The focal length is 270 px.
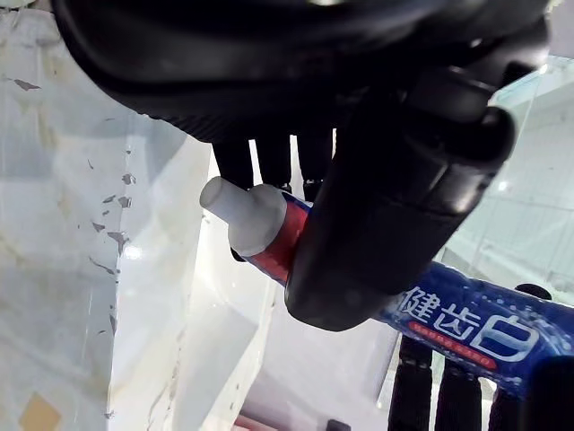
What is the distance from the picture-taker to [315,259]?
66mm

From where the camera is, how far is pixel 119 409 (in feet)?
0.589

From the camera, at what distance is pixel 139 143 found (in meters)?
0.147

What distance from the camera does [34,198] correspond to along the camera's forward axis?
0.493 feet

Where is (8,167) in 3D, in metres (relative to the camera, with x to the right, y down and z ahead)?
(-0.165, -0.034, 0.150)

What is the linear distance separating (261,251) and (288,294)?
0.024 m

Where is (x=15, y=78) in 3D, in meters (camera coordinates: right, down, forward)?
(-0.153, -0.080, 0.140)

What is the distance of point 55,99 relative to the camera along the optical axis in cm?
13.9

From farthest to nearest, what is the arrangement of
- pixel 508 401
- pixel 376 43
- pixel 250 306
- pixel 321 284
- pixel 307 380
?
pixel 307 380
pixel 250 306
pixel 508 401
pixel 321 284
pixel 376 43

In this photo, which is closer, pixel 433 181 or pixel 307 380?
pixel 433 181

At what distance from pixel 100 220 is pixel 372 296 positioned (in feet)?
0.500

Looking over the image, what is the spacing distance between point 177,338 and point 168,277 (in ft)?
0.207

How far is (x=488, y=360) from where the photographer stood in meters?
0.090

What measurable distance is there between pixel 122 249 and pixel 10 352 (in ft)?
0.378

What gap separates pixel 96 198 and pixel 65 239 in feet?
0.106

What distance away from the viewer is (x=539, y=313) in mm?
85

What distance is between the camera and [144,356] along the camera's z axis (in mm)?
189

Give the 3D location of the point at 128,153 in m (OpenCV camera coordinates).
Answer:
(-0.090, -0.038, 0.142)

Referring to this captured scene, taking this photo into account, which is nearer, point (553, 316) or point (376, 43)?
point (376, 43)

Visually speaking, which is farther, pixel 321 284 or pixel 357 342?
pixel 357 342

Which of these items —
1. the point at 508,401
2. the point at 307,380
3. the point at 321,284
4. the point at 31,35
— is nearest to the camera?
the point at 321,284

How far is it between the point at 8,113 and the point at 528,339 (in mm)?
259

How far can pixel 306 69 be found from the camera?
0.047 meters
